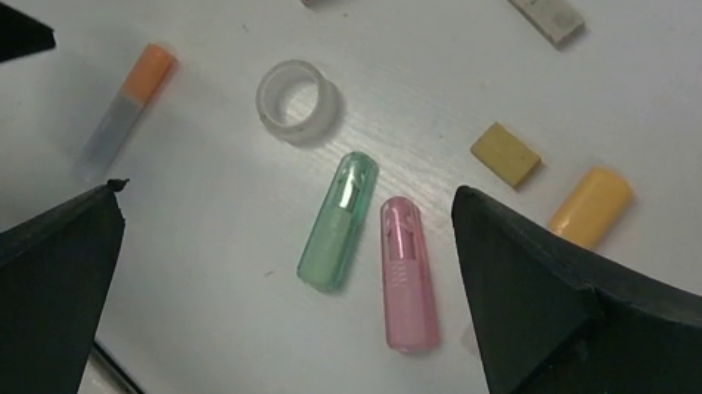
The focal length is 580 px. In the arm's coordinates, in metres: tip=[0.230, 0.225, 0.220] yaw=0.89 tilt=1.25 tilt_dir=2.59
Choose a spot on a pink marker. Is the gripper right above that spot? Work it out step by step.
Pink marker: pixel (410, 316)
Where the gripper would land: (438, 277)
Error right in the picture: about -0.014 m
Error up in the picture: about -0.021 m
Picture right, in the arm's axes = (cos(yaw), sin(yaw)) = (cos(0.89), sin(0.89)) = (0.629, 0.777)
Picture up, in the arm's axes = (-sin(yaw), cos(yaw)) = (-0.777, 0.629)
Move = error right * picture right + error up * picture up = -0.014 * (0.629, 0.777) + (-0.021) * (-0.777, 0.629) = (0.008, -0.024) m
New position = tip + move = (0.230, 0.225) + (0.008, -0.024) = (0.238, 0.201) m
Length of the move = sqrt(0.008^2 + (-0.024)^2) = 0.025 m
Lined up (within 0.02 m)? 0.025 >= 0.02, so no
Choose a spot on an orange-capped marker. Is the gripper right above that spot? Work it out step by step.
Orange-capped marker: pixel (149, 73)
Where the gripper would land: (438, 277)
Error right in the picture: about -0.197 m
Error up in the picture: about 0.153 m
Picture right, in the arm's axes = (cos(yaw), sin(yaw)) = (cos(0.89), sin(0.89)) = (0.629, 0.777)
Picture up, in the arm's axes = (-sin(yaw), cos(yaw)) = (-0.777, 0.629)
Move = error right * picture right + error up * picture up = -0.197 * (0.629, 0.777) + 0.153 * (-0.777, 0.629) = (-0.243, -0.057) m
New position = tip + move = (0.230, 0.225) + (-0.243, -0.057) = (-0.013, 0.168) m
Length of the move = sqrt((-0.243)^2 + (-0.057)^2) = 0.250 m
Lined up (within 0.02 m)? 0.250 >= 0.02, so no
